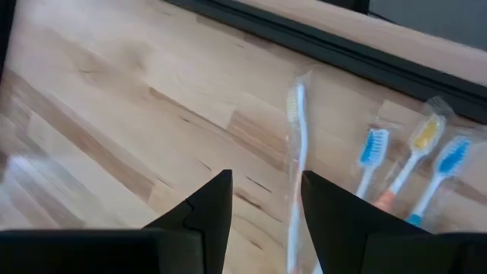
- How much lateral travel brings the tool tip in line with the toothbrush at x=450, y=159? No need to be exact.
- I'd say 14 centimeters to the right.
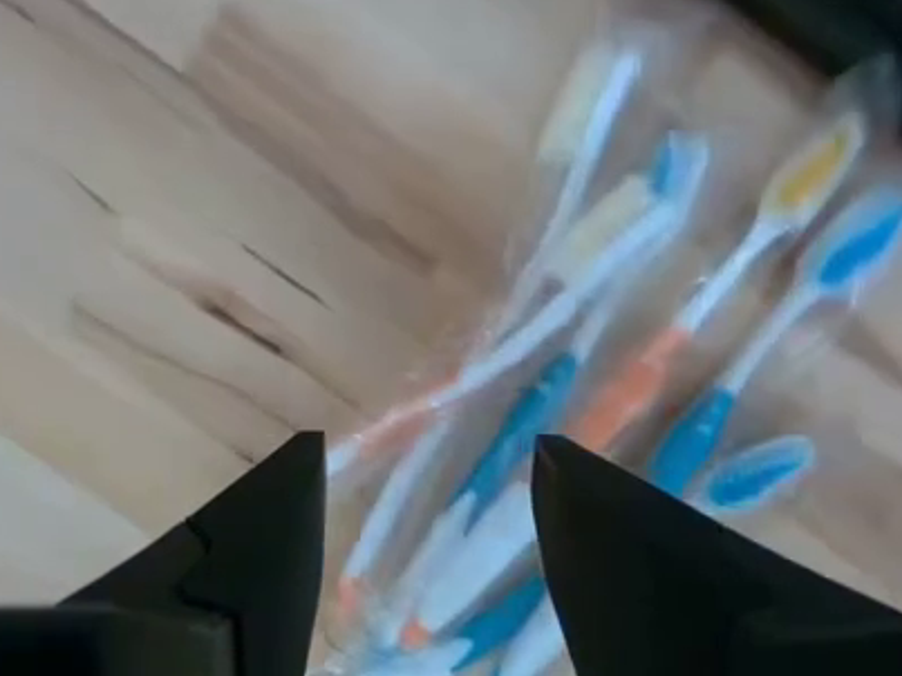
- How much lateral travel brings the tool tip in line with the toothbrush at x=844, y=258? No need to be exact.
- I'd say 11 centimeters to the right.
